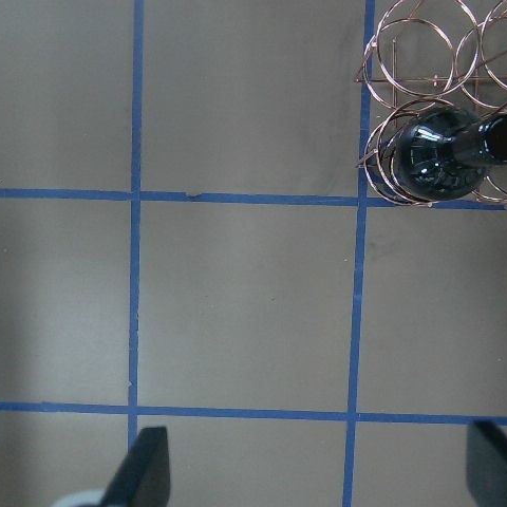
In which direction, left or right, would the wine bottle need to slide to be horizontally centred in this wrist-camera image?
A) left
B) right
A)
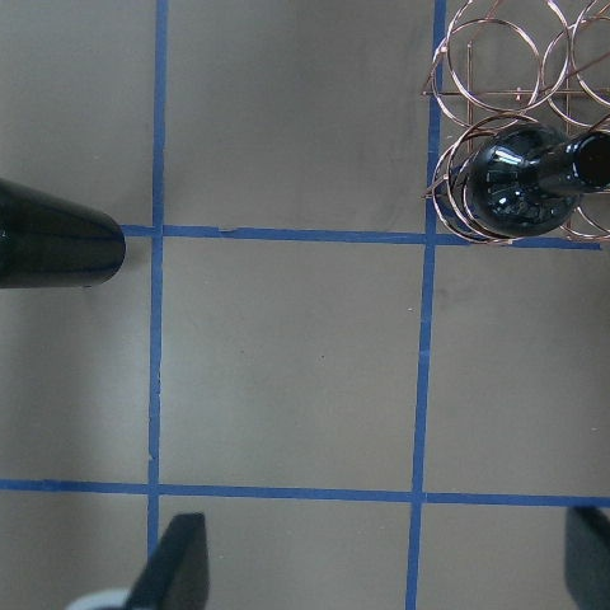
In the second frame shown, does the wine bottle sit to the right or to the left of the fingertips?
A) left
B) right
A)
